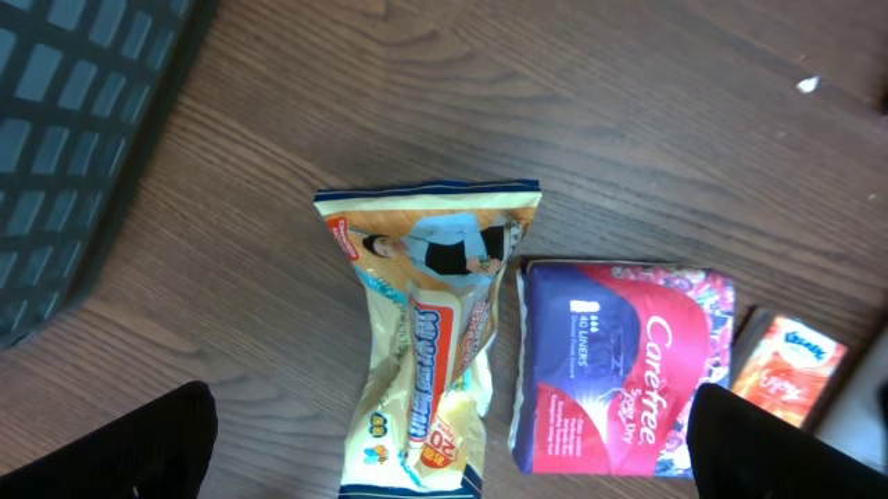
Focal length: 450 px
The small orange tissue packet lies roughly 12 in from the fingertips.
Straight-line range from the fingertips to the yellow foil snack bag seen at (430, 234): 7 in.
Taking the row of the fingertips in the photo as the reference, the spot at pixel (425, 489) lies below it.
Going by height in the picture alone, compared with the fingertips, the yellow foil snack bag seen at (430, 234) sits higher.
